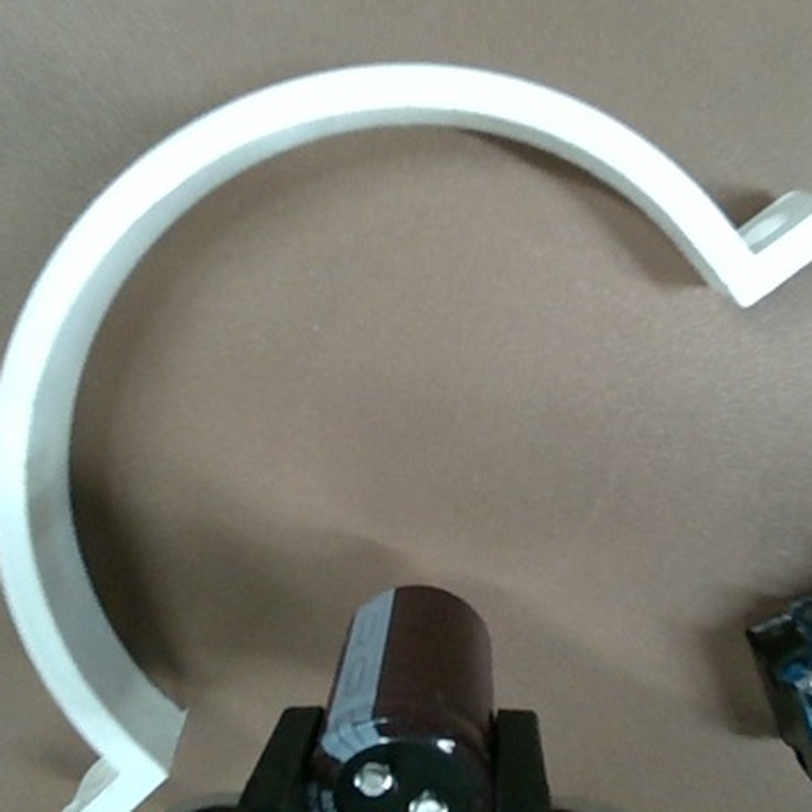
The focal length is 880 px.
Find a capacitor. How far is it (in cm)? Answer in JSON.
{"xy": [401, 774], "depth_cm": 13.5}
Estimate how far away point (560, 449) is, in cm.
19.0
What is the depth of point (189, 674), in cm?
19.3
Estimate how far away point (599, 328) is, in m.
0.18
